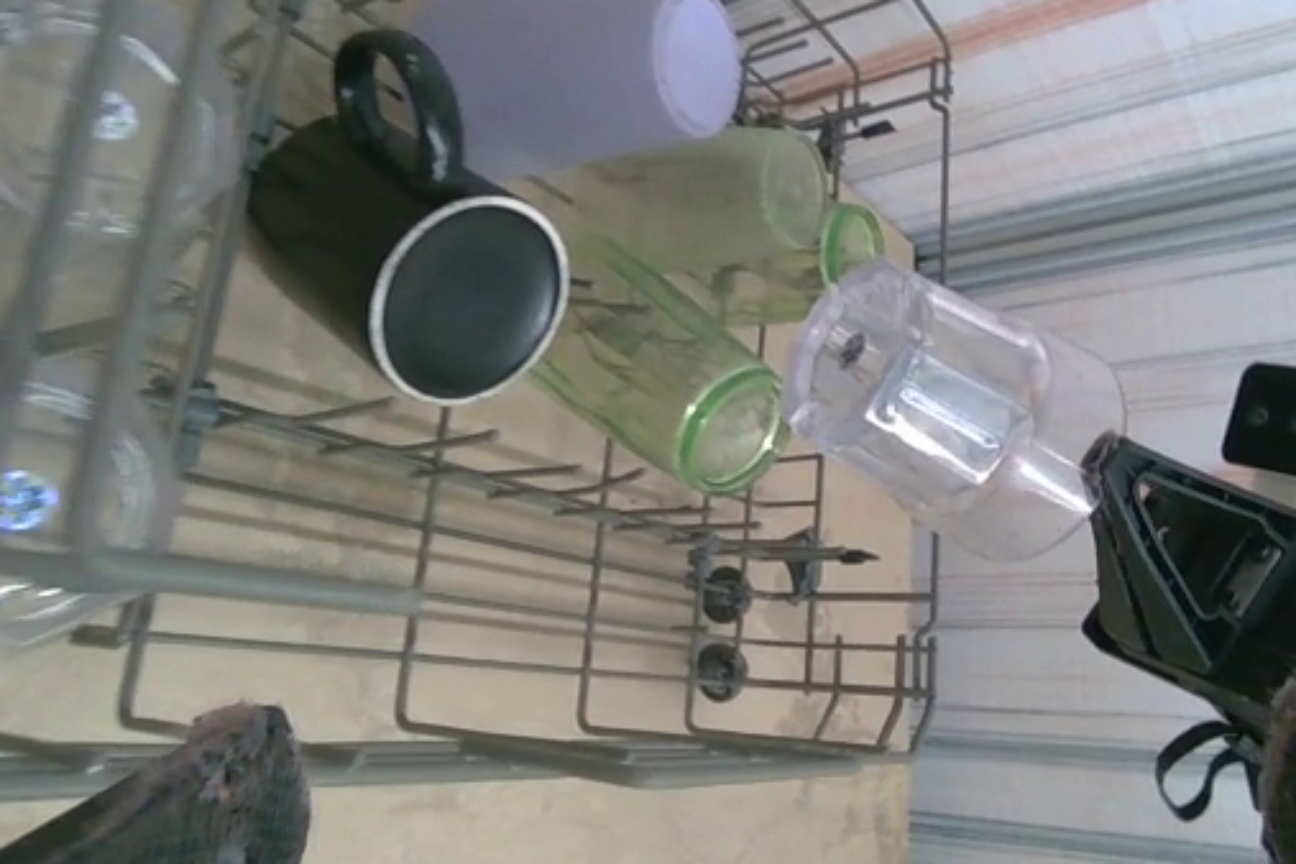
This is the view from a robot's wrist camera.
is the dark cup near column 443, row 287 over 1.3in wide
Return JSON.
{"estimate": true}
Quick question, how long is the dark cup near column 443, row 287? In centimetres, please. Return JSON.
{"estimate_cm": 12.3}
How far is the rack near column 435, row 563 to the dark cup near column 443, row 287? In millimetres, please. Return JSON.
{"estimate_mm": 178}
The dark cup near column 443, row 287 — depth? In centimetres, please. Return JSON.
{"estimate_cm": 34.2}
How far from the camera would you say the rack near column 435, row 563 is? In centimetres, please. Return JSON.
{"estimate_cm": 47.0}
